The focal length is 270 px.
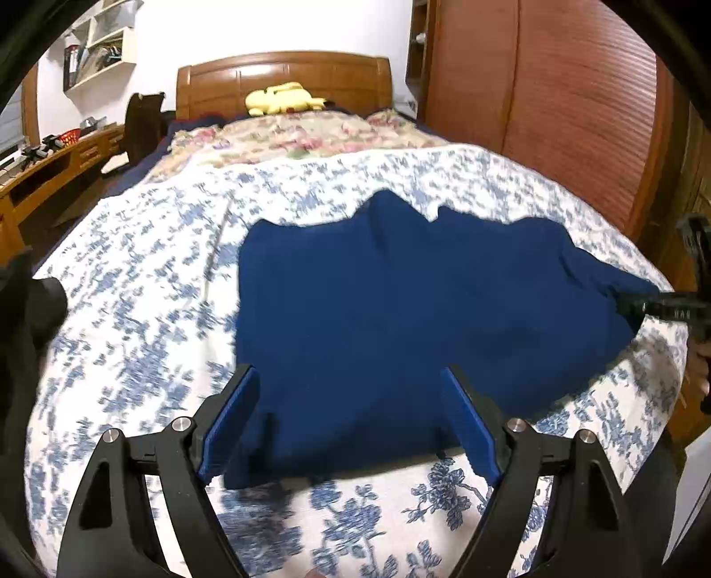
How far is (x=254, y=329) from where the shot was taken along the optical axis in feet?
0.642

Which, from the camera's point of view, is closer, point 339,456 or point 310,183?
point 339,456

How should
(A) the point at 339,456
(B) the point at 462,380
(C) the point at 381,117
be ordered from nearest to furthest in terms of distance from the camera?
(B) the point at 462,380
(A) the point at 339,456
(C) the point at 381,117

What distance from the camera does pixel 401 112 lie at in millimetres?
1343

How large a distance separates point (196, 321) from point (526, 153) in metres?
1.106

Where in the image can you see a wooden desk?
(53, 169)

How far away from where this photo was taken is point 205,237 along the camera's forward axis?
1.070 ft

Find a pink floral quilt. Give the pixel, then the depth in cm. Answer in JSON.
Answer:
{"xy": [302, 134], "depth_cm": 99.4}

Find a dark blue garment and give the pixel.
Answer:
(400, 311)

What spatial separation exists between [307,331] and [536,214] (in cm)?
54.0

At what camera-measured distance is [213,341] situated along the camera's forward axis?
0.206 meters

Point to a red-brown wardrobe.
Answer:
[569,111]

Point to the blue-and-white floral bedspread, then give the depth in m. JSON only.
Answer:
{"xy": [133, 311], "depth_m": 0.225}

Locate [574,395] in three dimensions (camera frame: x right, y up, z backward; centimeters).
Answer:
(18.8, -8.0, -15.9)

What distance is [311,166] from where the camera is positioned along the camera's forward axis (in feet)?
1.931

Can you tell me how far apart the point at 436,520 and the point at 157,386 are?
0.211m

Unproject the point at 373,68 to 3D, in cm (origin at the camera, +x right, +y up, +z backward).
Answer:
(15.9, 149.1, -130.0)

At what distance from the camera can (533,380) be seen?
0.149m

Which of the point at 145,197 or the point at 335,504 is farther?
the point at 145,197

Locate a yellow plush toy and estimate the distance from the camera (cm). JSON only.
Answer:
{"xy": [285, 100], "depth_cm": 115.8}

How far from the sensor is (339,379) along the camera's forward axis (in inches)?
6.35

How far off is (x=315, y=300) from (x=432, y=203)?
346 millimetres

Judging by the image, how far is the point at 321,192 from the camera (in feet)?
1.504
